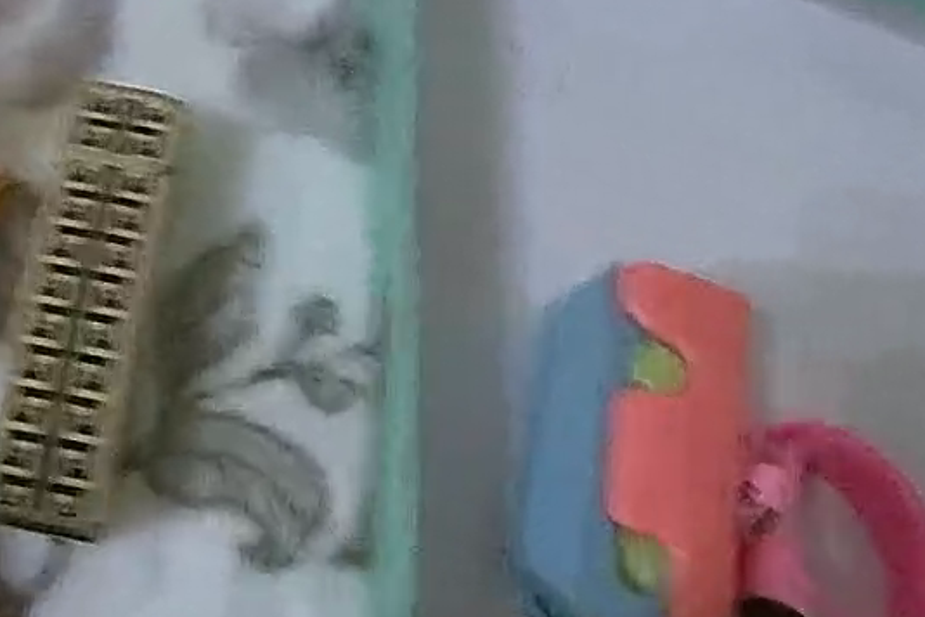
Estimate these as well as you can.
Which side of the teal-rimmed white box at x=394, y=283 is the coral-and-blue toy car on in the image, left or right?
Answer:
Right
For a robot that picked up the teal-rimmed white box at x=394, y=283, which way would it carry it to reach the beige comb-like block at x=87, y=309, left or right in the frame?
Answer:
Left
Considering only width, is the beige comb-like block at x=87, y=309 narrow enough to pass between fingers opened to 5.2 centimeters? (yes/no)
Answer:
Yes
